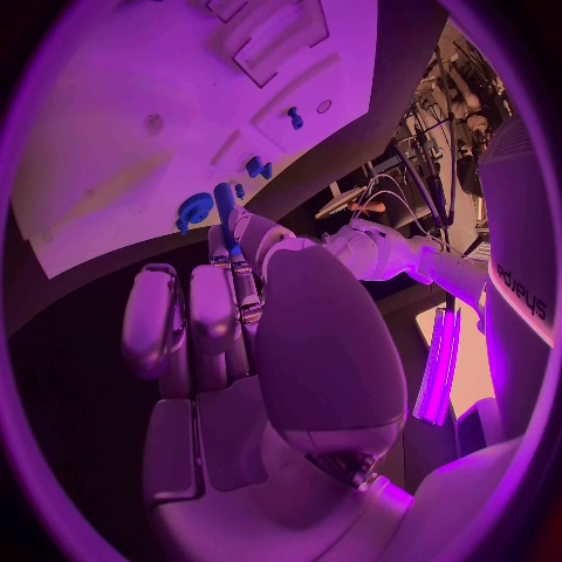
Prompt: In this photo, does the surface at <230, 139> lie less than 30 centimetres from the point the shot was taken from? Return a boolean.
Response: True

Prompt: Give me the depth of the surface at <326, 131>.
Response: Approximately 22.2 centimetres.

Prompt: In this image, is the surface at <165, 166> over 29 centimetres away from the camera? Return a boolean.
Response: False

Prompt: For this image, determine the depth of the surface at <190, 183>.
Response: Approximately 18.3 centimetres.

